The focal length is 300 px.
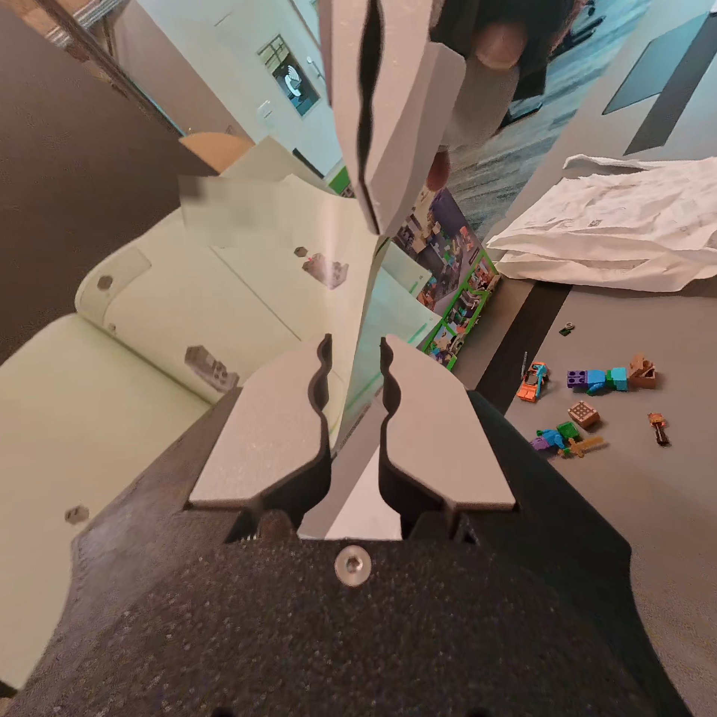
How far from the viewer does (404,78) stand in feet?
0.296

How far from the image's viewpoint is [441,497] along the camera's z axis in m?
0.064

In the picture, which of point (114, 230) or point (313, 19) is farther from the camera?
point (313, 19)

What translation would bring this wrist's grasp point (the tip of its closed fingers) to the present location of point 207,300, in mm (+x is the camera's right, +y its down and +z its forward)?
(-100, -30, 58)

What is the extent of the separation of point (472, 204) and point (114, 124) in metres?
2.387

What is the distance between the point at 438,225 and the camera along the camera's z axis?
383mm

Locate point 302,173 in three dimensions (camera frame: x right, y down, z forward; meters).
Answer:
(-0.046, -0.151, 0.246)

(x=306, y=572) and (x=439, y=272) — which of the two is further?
(x=439, y=272)

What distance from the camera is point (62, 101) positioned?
0.207m

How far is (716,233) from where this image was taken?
27.1 centimetres

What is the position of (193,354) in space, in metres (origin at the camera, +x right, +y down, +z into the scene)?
(-0.108, -0.003, 0.197)

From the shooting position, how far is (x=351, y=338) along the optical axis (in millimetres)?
176

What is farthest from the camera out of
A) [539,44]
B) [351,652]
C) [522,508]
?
[539,44]

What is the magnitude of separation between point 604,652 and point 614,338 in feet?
1.147

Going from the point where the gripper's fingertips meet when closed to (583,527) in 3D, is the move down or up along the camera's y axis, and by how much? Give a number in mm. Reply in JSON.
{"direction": "down", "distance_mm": 42}

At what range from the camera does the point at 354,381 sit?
0.194 metres

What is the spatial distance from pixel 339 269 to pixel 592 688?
195mm

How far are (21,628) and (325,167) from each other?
5.270 m

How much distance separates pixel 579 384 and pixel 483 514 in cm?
29.0

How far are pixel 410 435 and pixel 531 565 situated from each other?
3.4 cm

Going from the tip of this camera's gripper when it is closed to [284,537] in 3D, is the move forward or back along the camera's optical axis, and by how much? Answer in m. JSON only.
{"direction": "back", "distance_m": 0.088}

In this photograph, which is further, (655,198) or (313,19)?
(313,19)

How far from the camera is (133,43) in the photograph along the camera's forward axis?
11.517 ft

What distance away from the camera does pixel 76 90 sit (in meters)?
0.210

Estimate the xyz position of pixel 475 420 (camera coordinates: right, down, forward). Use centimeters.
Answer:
(3.2, 1.7, 8.3)

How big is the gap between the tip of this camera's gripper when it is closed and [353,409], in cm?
7.2

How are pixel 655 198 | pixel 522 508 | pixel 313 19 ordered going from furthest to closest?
pixel 313 19 → pixel 655 198 → pixel 522 508
